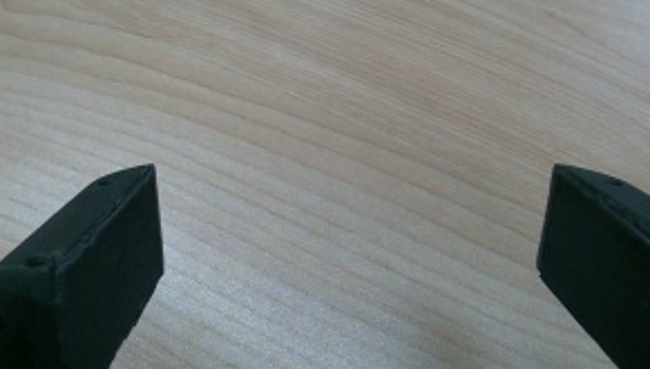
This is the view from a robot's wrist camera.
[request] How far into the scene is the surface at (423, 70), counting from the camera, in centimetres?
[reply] Its depth is about 17.8 centimetres.
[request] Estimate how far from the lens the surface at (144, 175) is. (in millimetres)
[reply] I'd estimate 89 millimetres.
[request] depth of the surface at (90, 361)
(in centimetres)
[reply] Approximately 7.1 centimetres.
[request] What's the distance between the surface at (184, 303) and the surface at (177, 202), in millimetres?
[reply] 30 millimetres
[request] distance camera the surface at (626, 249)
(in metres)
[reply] Its depth is about 0.076 metres.
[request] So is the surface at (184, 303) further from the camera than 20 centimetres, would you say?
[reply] No.
